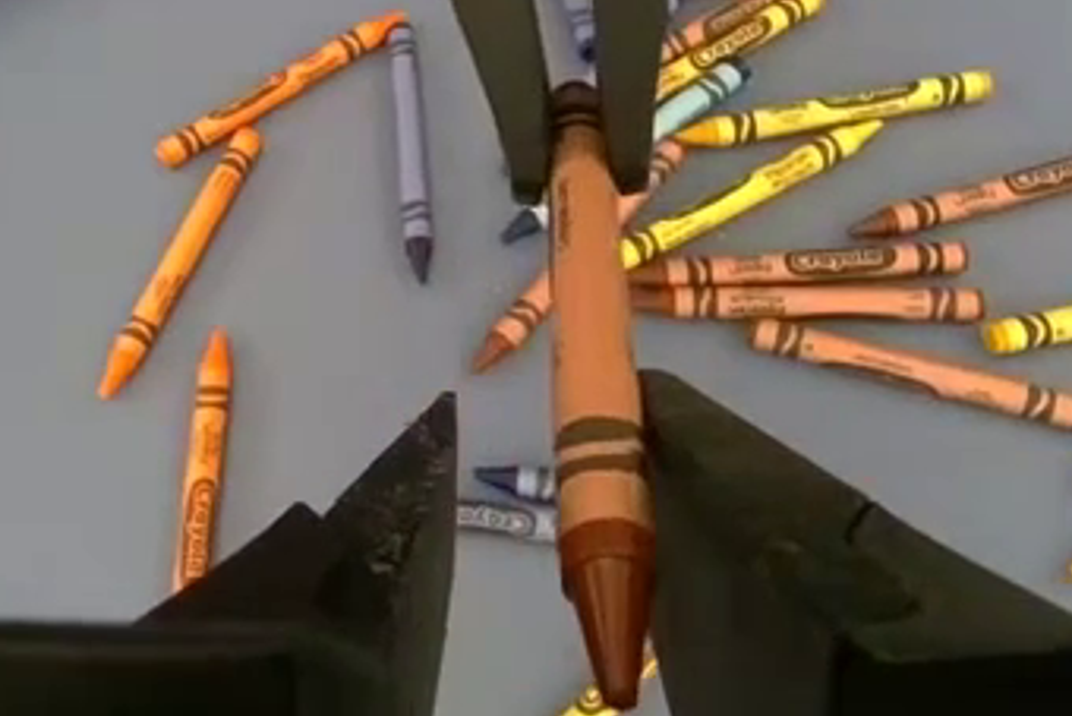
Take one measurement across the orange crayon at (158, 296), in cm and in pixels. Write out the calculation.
Physical size ≈ 9.2 cm
Edge pixels: (103, 394), (253, 131)
Size in the image = sqrt((253 - 103)^2 + (394 - 131)^2) = 303 px
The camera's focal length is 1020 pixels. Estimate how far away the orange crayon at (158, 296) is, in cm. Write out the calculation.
Depth = focal length * physical size / size in the image = 1020 * 9.2 / 303 = 31.0 cm
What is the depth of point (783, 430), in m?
0.26
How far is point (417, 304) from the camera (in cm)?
29.2
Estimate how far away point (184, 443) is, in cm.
28.2
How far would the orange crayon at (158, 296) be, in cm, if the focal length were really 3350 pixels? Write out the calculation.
Depth = focal length * physical size / size in the image = 3350 * 9.2 / 303 = 101.7 cm
